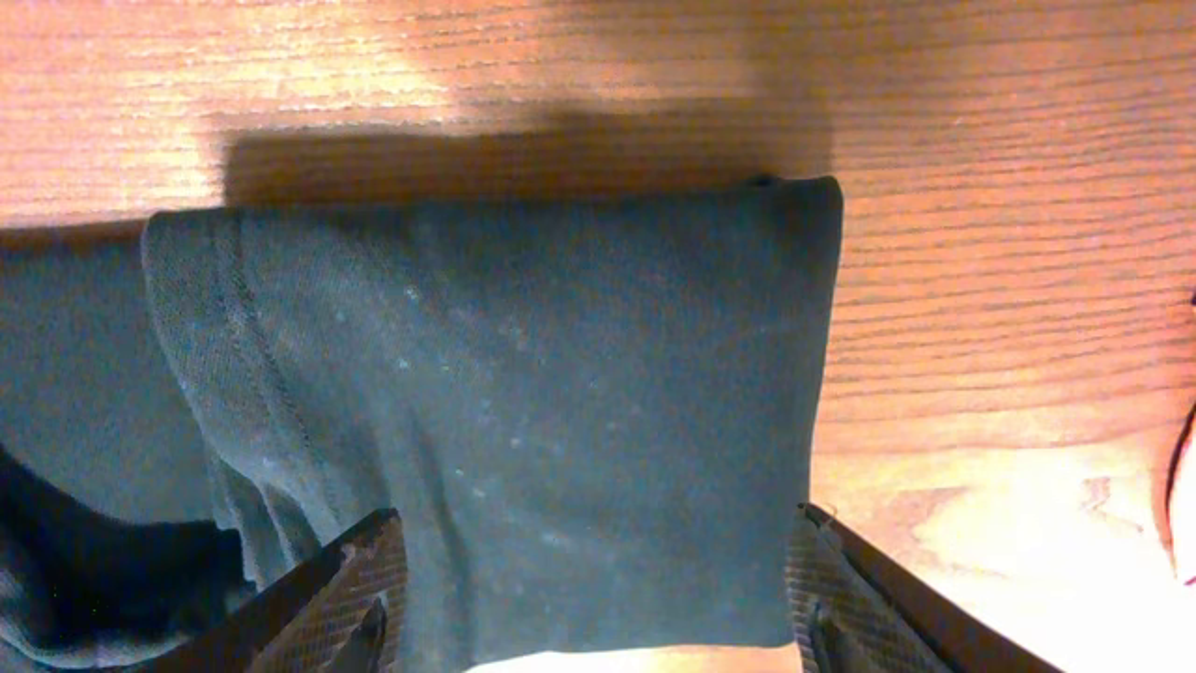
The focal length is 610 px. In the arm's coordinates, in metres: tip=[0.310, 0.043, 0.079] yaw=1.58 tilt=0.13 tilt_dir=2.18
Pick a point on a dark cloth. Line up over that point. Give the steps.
Dark cloth: pixel (520, 371)
Spot straight below the gripper: (566, 391)
Error right in the image ~ -0.011 m
Error up in the image ~ 0.006 m
Image right, in the arm's axes = (cos(yaw), sin(yaw)) = (cos(1.58), sin(1.58)) = (-0.009, 1.000)
Image up, in the arm's axes = (-sin(yaw), cos(yaw)) = (-1.000, -0.009)
Move = error right * image right + error up * image up = -0.011 * (-0.009, 1.000) + 0.006 * (-1.000, -0.009) = (-0.006, -0.011) m
Target = tip + move = (0.310, 0.043) + (-0.006, -0.011) = (0.304, 0.032) m
Length of the move = sqrt((-0.006)**2 + (-0.011)**2) = 0.013 m
Already lined up (within 0.02 m)? 0.013 < 0.02, so yes
